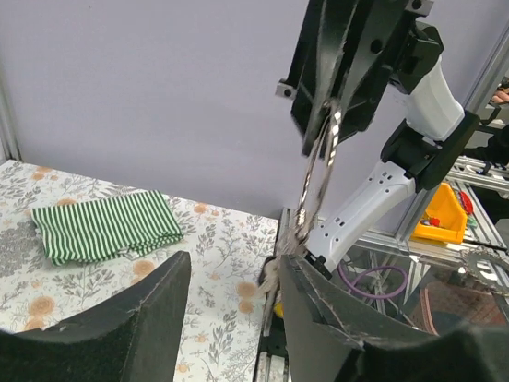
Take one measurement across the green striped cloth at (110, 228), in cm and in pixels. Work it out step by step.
Physical size ≈ 26.0 cm
Endpoints: (43, 239), (175, 218)
Size in the image = √((175 - 43)² + (239 - 218)²) = 134 px
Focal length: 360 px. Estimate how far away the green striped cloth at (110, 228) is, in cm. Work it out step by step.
Depth = focal length × physical size / size in the image = 360 × 26.0 / 134 = 69.9 cm
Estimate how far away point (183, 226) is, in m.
0.804
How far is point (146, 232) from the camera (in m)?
0.745
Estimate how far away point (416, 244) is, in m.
0.880
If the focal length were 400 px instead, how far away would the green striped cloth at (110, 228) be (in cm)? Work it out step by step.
Depth = focal length × physical size / size in the image = 400 × 26.0 / 134 = 77.6 cm
